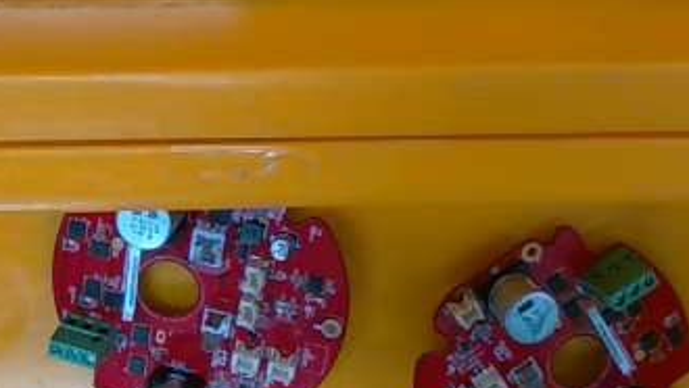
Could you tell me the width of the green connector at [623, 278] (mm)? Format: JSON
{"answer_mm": 18}

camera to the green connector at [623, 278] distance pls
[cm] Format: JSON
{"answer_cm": 24.1}

